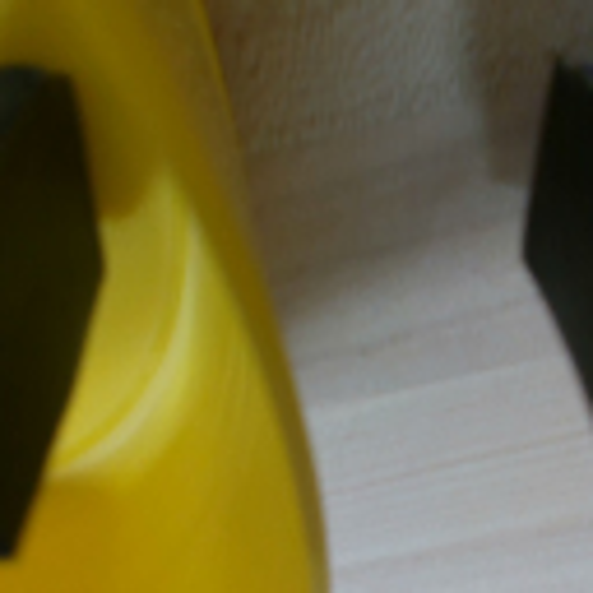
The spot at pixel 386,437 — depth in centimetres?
10.3
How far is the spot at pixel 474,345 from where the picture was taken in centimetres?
9.3
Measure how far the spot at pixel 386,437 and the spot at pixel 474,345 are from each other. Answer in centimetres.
2.1
